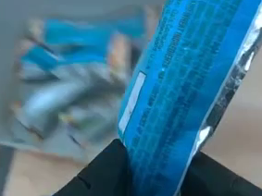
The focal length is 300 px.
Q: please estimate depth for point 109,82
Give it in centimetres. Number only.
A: 24.9
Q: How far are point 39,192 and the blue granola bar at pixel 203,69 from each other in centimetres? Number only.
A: 25.0
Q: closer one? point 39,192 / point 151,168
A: point 151,168
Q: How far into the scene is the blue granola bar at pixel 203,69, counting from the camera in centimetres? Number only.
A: 7.2
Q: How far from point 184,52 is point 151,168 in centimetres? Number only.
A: 3.2
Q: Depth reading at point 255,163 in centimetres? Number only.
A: 23.6
